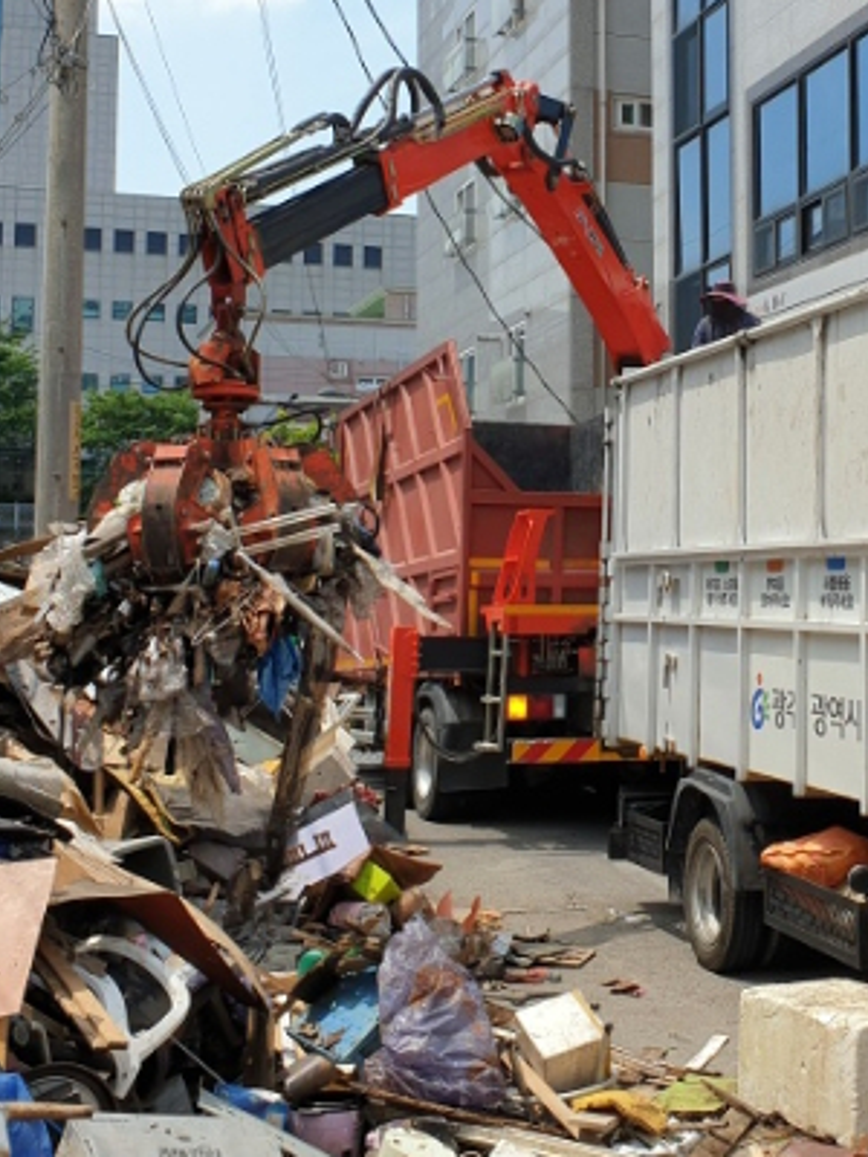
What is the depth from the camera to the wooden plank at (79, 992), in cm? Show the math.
Edge pixels: (42, 937), (124, 1049)
Physical size parallel to the image plane ≈ 41.9 cm
Size in pixels = √((124 − 42)² + (1049 − 937)²) = 139 px
Focal length ≈ 1640 px
Distance = focal length × physical size ÷ size in pixels = 1640 × 41.9 ÷ 139 = 494.4 cm
